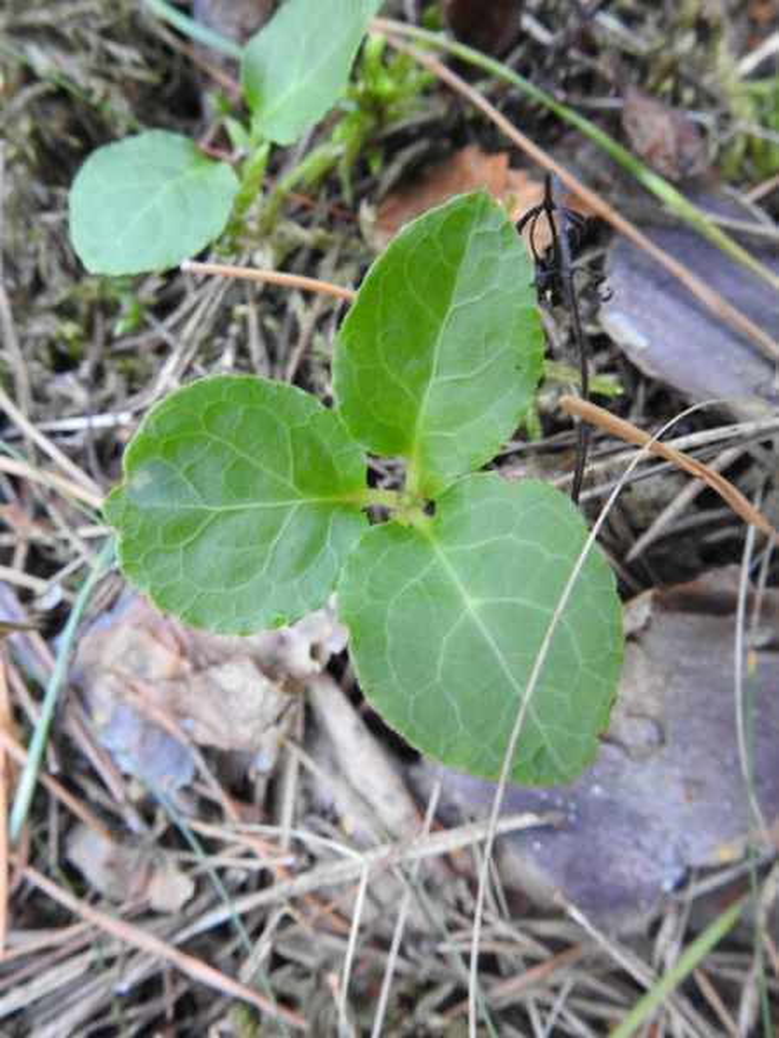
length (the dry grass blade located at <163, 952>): 0.043 m.
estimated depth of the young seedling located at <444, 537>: 0.163 m.
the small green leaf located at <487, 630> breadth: 0.030 m.
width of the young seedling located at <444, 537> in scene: 0.058 m.
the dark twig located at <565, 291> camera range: 0.168 m.
